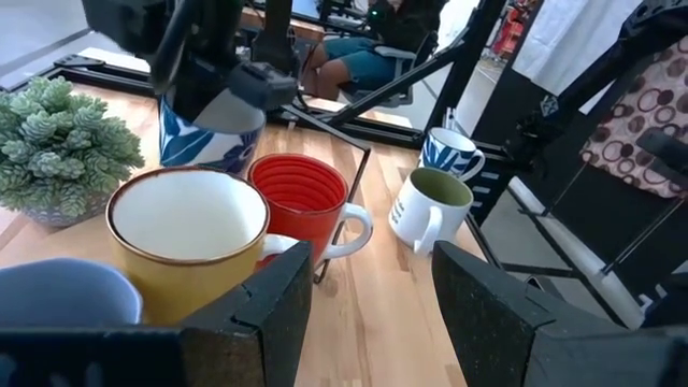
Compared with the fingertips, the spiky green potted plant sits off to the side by 27 centimeters left.
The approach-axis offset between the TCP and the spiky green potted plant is 22 centimeters.
